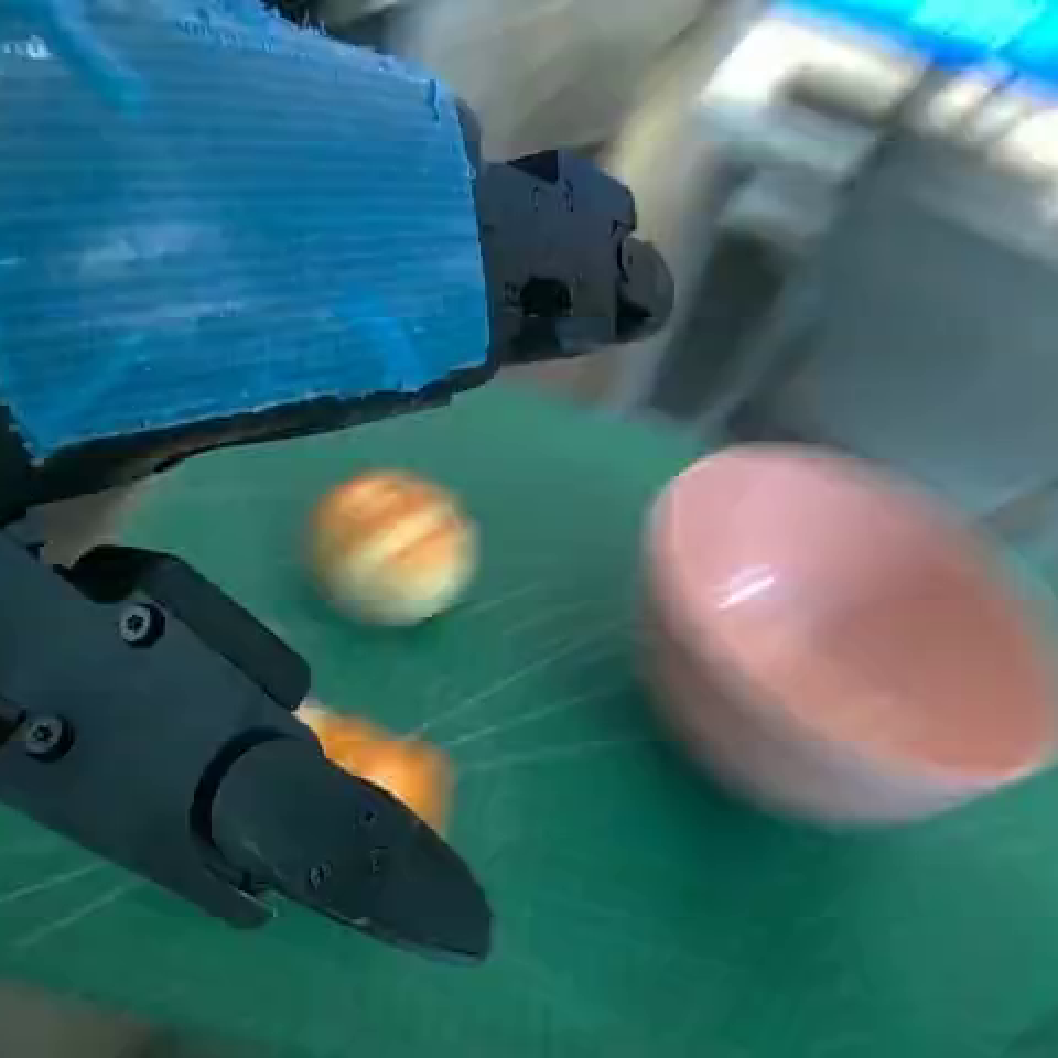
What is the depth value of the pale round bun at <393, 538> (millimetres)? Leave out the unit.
394

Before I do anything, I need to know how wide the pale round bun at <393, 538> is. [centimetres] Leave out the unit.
7.9

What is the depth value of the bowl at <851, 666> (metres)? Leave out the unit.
0.456

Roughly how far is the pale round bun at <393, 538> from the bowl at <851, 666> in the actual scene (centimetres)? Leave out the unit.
25.2

